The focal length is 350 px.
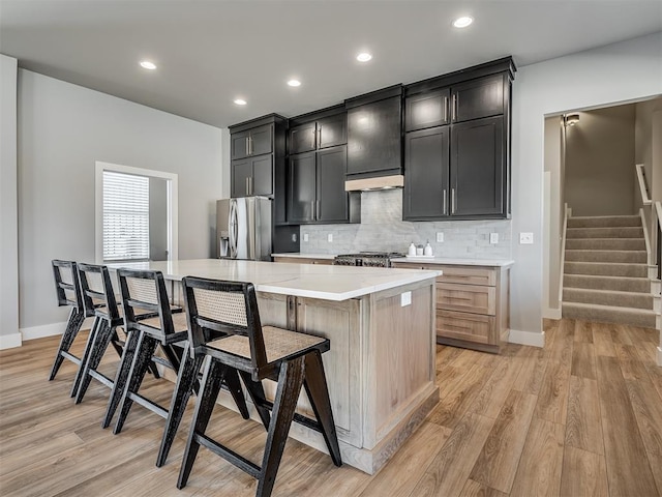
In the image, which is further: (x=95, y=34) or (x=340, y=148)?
(x=340, y=148)

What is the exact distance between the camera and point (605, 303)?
15.3 feet

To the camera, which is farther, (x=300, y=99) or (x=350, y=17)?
(x=300, y=99)

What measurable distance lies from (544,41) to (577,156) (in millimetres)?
5194

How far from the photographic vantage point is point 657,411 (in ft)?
7.13

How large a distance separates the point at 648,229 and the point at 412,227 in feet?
12.7

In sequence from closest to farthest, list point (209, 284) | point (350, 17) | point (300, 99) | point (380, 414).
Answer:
point (209, 284), point (380, 414), point (350, 17), point (300, 99)

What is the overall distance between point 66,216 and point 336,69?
343 cm

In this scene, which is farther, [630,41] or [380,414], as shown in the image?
[630,41]

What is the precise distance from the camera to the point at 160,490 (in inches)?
59.8

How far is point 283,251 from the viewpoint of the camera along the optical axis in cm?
533

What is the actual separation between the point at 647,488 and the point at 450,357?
175 centimetres

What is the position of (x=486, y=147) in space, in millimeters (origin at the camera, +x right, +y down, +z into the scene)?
(1575, -1020, 3562)

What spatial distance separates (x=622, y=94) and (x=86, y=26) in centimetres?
465

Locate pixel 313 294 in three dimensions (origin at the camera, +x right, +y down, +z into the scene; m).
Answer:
(-0.07, 0.18, 1.40)

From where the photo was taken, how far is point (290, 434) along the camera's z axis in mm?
1917

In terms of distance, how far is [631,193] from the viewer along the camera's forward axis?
6.69m

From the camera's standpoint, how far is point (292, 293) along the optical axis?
1484 mm

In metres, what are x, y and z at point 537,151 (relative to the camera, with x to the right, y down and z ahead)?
(2.06, -0.97, 3.52)

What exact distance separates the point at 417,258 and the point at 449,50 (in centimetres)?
205

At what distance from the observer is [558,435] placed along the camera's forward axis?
1931 mm

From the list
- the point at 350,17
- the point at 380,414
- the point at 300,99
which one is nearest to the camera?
the point at 380,414

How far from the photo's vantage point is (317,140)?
495 centimetres
